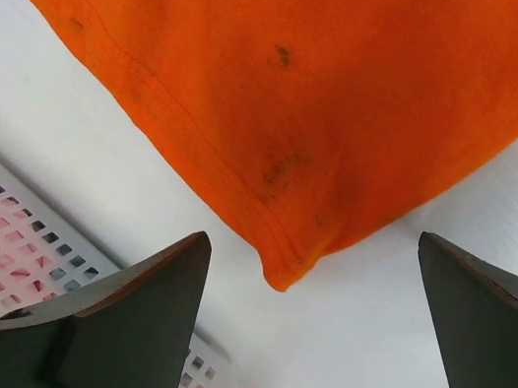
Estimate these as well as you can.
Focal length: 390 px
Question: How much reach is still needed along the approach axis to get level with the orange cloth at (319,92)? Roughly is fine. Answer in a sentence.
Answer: For the fingertips to be even with the orange cloth at (319,92), the arm must advance 3 centimeters.

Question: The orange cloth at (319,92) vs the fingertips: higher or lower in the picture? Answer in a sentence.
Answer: The orange cloth at (319,92) is higher in the picture.

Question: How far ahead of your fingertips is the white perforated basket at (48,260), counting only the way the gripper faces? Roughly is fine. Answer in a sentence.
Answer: Only counting the approach direction, the white perforated basket at (48,260) is forward of the fingertip plane by 3 centimeters.

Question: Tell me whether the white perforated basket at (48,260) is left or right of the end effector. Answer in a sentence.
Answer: To grasp the white perforated basket at (48,260), the jaws have to slide left.

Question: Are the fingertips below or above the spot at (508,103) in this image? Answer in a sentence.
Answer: The fingertips appear below the spot at (508,103) in the image.

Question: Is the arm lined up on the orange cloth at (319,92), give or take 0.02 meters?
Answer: no

